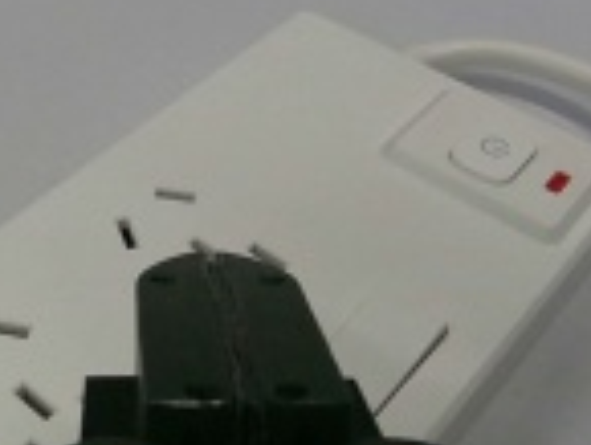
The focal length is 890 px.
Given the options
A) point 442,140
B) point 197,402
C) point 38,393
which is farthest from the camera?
point 442,140

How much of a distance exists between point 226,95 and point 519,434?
0.297 feet

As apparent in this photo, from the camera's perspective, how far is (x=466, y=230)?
17.5cm

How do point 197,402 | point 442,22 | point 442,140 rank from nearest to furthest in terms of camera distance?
1. point 197,402
2. point 442,140
3. point 442,22

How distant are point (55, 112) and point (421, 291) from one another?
10.9 centimetres

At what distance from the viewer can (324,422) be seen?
0.077 m

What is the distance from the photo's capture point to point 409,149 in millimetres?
187

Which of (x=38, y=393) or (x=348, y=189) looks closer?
(x=38, y=393)

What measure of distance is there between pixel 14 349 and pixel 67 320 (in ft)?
0.035

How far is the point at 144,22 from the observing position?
252mm

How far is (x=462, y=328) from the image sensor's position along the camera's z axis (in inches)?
6.25

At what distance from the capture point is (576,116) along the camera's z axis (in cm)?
24.3

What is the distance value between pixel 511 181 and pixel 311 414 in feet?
0.384

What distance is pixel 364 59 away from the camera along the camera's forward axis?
0.685 ft

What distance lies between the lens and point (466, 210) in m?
0.179

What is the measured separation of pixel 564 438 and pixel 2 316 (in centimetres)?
10.7

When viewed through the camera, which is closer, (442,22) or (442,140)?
(442,140)

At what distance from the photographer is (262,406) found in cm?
7.6

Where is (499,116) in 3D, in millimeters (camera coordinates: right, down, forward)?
(42, -22, 198)

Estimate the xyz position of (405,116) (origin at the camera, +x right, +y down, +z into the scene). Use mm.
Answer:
(22, -22, 196)

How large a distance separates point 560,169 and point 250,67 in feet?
0.224

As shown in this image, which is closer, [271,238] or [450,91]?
[271,238]

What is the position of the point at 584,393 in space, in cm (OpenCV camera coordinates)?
(5.5, 3.4, 18.4)
